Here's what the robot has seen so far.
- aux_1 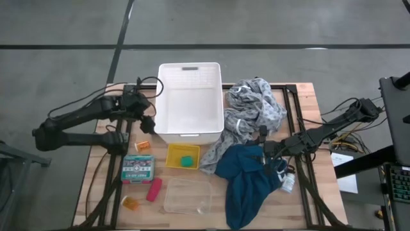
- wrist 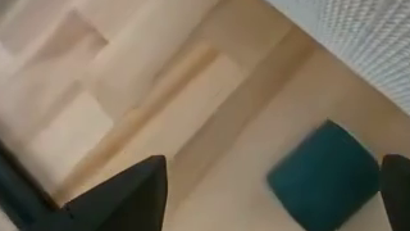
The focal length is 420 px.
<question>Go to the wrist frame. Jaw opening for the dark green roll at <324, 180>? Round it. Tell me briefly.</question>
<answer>The dark green roll at <324, 180>: about 0.05 m.</answer>
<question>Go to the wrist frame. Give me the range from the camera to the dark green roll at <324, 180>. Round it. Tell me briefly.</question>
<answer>Close to 0.22 m.</answer>
